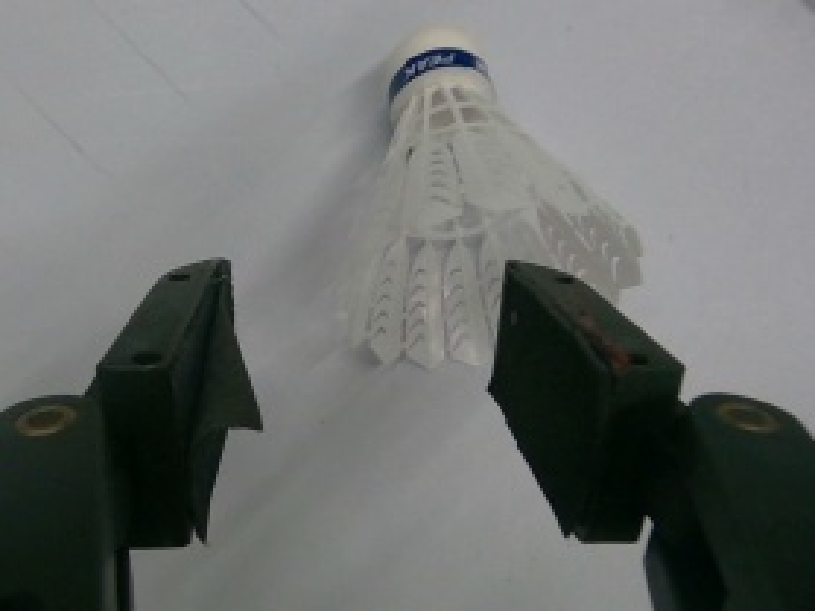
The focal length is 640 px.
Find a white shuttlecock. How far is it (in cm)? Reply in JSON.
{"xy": [480, 206], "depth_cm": 11.1}
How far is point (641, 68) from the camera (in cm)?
18.0
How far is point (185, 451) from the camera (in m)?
0.080
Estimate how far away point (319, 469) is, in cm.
15.2
